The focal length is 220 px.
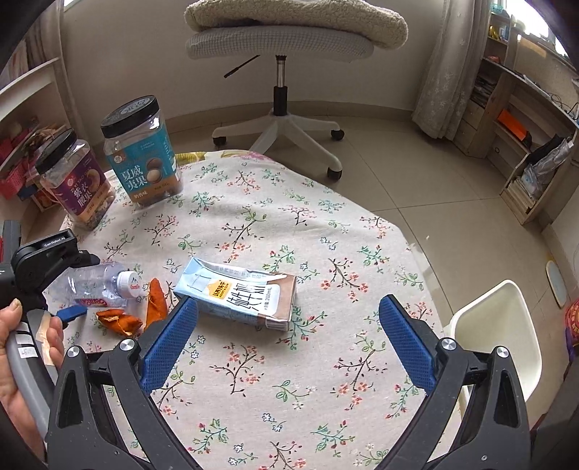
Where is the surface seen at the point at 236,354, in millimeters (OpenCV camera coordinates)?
(-54, 118, 196)

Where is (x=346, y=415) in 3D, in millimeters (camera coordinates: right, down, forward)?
(55, 173, 158)

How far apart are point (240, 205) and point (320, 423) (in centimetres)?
27.9

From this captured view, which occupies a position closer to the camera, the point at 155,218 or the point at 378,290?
the point at 378,290

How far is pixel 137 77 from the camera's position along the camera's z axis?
2.262ft

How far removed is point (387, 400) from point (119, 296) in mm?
311

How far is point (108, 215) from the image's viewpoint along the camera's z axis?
0.293 metres

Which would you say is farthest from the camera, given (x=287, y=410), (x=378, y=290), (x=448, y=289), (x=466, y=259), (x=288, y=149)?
(x=288, y=149)

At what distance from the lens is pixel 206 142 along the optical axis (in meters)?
0.916

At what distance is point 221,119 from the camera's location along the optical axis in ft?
3.402

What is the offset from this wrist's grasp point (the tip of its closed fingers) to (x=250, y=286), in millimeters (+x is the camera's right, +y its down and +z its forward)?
(-41, 13, 88)

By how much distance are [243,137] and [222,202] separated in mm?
758

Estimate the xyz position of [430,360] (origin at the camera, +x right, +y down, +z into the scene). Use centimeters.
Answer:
(5.0, 4.5, 5.9)

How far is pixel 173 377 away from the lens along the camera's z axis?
6.79 inches

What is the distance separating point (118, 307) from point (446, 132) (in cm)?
160.4

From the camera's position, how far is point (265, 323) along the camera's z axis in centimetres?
19.0

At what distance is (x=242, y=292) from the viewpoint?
21.1cm

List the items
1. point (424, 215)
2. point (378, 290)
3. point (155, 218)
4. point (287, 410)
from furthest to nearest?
point (424, 215) → point (155, 218) → point (378, 290) → point (287, 410)

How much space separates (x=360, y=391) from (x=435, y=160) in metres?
1.172

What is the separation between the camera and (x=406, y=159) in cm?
90.6

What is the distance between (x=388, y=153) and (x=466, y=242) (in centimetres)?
54.0

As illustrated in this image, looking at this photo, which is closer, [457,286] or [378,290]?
[378,290]

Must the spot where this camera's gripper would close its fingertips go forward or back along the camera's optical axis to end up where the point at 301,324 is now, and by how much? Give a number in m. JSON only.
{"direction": "forward", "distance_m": 0.089}

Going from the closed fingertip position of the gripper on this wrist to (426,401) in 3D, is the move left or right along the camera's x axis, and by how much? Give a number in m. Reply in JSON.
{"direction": "right", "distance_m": 0.038}

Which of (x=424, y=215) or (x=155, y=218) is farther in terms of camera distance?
(x=424, y=215)

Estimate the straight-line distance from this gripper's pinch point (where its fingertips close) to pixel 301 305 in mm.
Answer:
109

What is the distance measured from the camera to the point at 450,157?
99.4 centimetres
